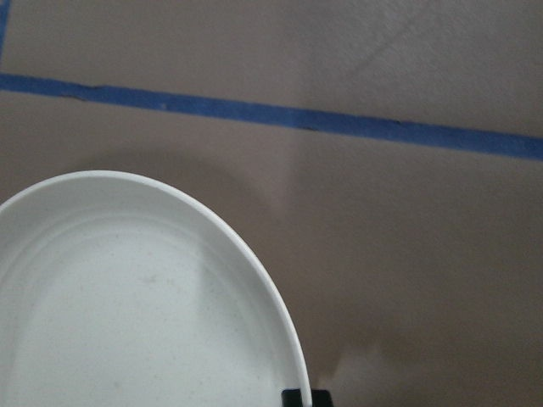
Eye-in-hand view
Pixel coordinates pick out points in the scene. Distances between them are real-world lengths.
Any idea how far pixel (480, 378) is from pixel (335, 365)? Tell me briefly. I'd say 6.2 cm.
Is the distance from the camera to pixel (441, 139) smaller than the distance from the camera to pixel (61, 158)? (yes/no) yes
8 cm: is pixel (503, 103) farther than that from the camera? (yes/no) yes
